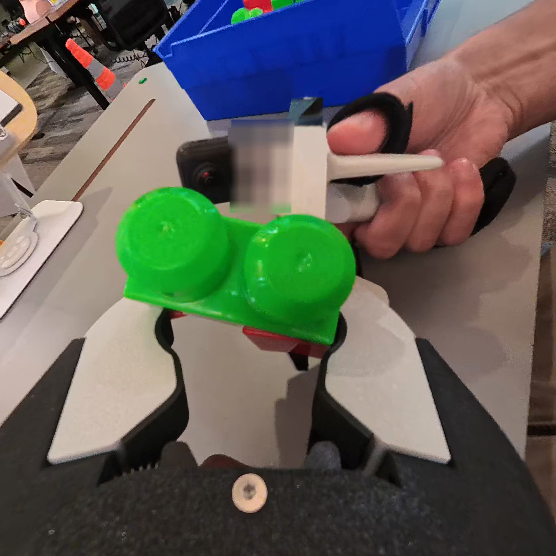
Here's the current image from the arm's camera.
what depth is the blue bin @ (300, 56) at
Give it in inches. Leave out the unit.
Answer: 12.2
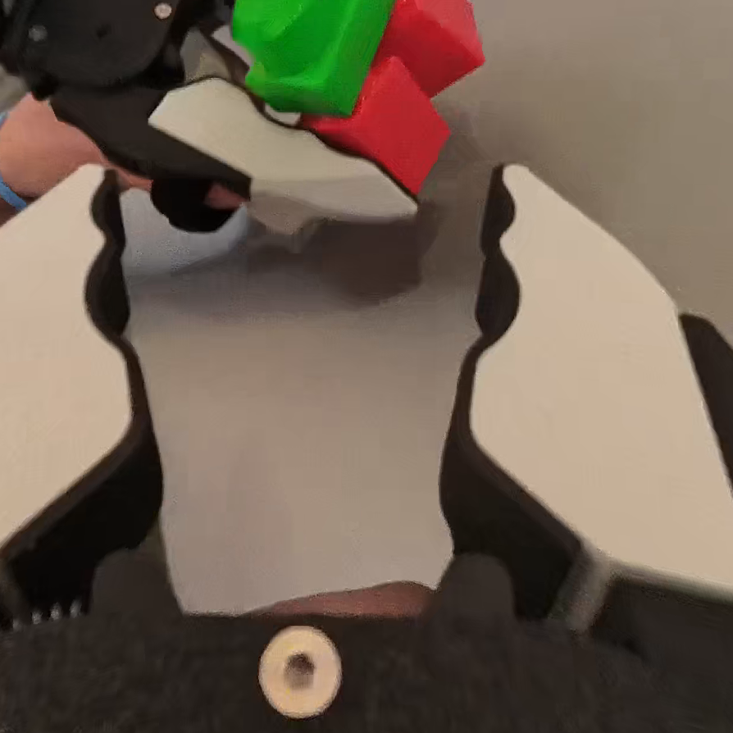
what depth is pixel (211, 1) at
Give it in inches. Leave out the unit.
Answer: 8.5
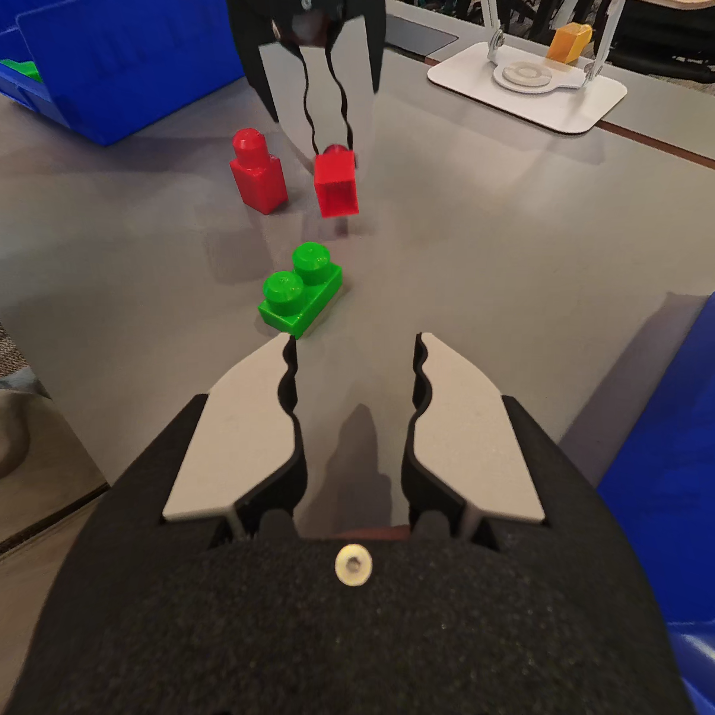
what depth is the green two-stud block @ (301, 296) at
Give it in inches. Leave out the unit.
Answer: 7.8
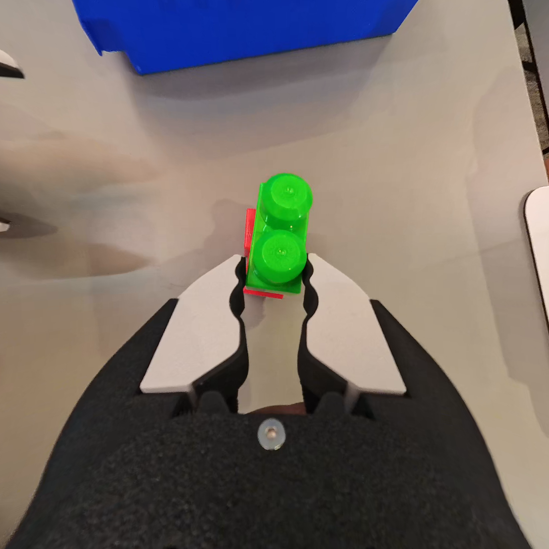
what depth is the green block @ (279, 208) at
Give it in inches. Leave out the unit.
Answer: 4.5
